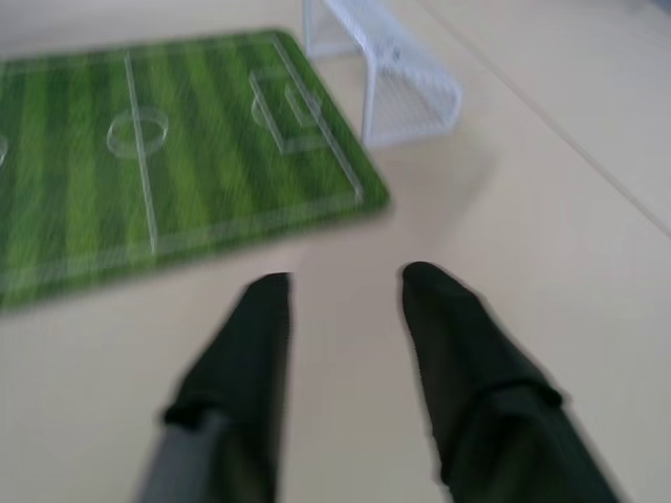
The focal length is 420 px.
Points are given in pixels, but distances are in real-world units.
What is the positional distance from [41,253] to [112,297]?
0.152 feet

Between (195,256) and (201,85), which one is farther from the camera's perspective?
(201,85)

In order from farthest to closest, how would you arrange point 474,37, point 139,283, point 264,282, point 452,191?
point 474,37 → point 452,191 → point 139,283 → point 264,282

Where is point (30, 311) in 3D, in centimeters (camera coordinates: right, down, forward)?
(-13.0, 2.6, 17.8)

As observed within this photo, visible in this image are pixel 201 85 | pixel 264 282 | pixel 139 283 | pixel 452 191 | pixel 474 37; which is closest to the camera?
pixel 264 282

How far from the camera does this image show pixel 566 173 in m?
0.244

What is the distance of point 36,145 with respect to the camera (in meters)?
0.239

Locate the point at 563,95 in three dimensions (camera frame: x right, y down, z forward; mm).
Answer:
(169, -113, 297)

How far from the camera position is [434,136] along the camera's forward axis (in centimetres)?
26.0

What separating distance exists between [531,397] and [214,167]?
21.2 centimetres

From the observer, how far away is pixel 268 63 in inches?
12.01

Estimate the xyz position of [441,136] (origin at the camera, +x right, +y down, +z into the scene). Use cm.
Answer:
(7.0, -7.2, 26.1)

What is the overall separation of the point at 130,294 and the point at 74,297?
0.024 meters

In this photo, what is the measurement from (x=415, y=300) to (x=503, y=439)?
0.106ft

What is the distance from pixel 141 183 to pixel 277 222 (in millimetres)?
80

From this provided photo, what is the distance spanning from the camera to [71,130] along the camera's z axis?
24.9 centimetres

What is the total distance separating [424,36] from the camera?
348 mm

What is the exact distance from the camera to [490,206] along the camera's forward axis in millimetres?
225

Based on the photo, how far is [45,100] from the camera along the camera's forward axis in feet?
0.875

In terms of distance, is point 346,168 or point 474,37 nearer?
point 346,168

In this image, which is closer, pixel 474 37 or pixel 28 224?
pixel 28 224

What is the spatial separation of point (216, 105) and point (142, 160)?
0.067m

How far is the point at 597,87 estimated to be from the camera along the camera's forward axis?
1.005 ft
